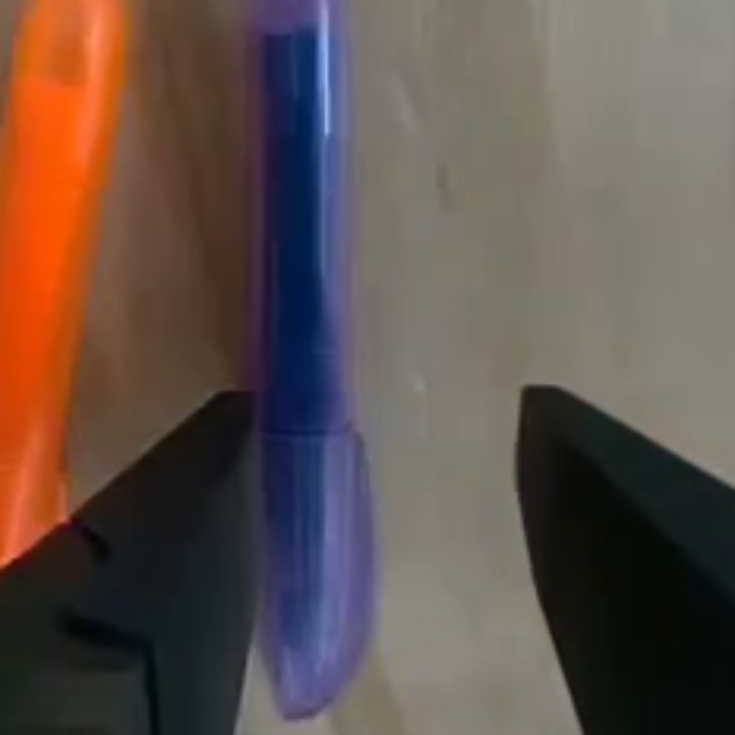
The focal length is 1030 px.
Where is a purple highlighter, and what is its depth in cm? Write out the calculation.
Location: (307, 443)
Edge pixels: (255, 331), (350, 330)
Apparent size = √((350 − 255)² + (331 − 330)²) = 95 px
Physical size ≈ 1.0 cm
Distance = focal length × physical size ÷ apparent size = 1030 × 1.0 ÷ 95 = 10.8 cm
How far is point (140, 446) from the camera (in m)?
0.12
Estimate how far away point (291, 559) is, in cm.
11.8
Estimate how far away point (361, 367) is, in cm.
12.1
